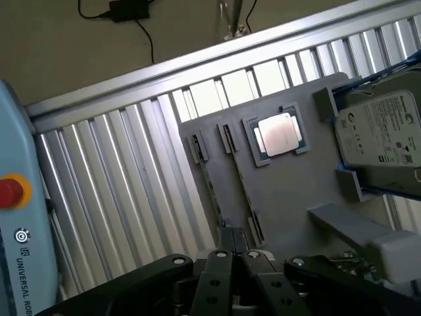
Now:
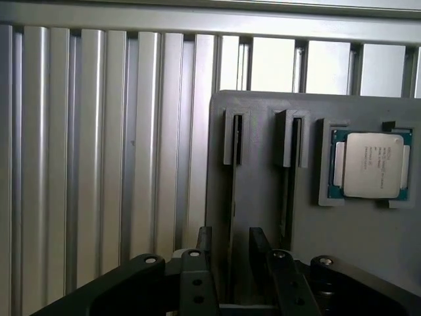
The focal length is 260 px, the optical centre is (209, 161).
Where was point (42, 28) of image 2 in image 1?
[72, 125]
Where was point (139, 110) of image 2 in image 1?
[141, 150]
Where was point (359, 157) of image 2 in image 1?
[268, 132]
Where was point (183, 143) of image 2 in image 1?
[172, 159]
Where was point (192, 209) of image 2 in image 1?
[190, 194]
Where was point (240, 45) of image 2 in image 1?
[184, 92]
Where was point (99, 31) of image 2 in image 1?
[103, 115]
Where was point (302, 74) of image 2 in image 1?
[225, 96]
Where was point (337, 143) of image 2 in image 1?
[254, 129]
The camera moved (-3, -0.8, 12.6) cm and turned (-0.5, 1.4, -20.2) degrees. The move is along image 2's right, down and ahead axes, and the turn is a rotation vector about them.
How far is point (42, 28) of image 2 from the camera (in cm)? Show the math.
Same point in image 1: (72, 125)
Lens distortion: small
With the camera's turn undone = (72, 125) rotated by (0.5, -1.4, 20.2) degrees = (85, 75)
Parallax in y = 75 − 28 = 47 px
Pixels from centre = 75 − 161 = -86 px
Depth = (focal length × move down − pixels from centre × move ahead) ÷ parallax = (260 × (-0.8) − (-86) × 12.6) ÷ 47 = (-208 − (-1083.6)) ÷ 47 = 875.6 ÷ 47 = 18.6 cm
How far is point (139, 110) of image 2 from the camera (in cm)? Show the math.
Same point in image 1: (141, 150)
Lens distortion: small
With the camera's turn undone = (141, 150) rotated by (0.5, -1.4, 20.2) degrees = (143, 124)
Parallax in y = 124 − 110 = 14 px
Pixels from centre = 124 − 161 = -37 px
Depth = (focal length × move down − pixels from centre × move ahead) ÷ parallax = (260 × (-0.8) − (-37) × 12.6) ÷ 14 = (-208 − (-466.2)) ÷ 14 = 258.2 ÷ 14 = 18.4 cm
